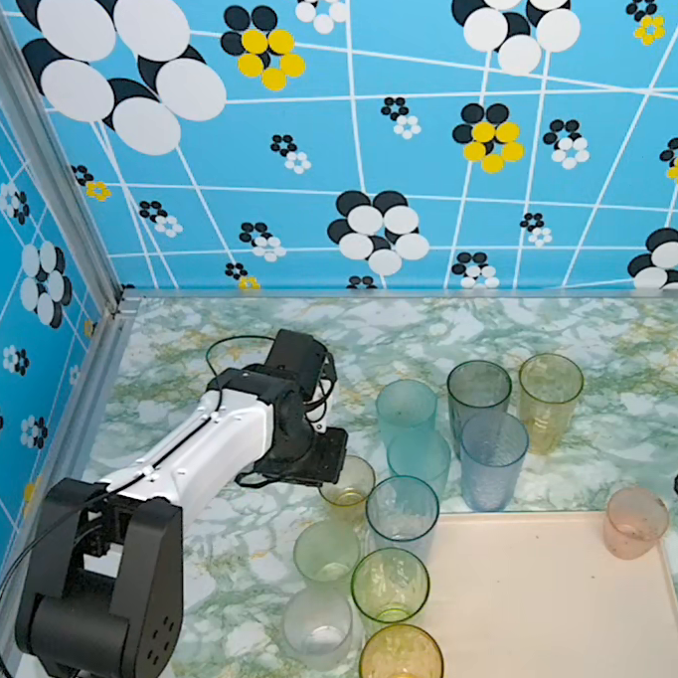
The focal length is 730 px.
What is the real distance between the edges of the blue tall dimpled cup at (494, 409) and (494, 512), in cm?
14.0
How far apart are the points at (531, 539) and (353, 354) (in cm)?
40.1
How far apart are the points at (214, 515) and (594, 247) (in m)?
0.723
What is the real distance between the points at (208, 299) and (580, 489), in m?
0.676
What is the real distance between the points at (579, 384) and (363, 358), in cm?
35.8
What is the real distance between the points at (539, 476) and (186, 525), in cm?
57.9
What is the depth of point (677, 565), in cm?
92.8
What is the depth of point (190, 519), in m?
0.552
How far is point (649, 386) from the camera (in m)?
1.111
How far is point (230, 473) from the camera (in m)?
0.614
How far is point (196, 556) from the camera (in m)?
0.942
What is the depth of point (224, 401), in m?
0.646
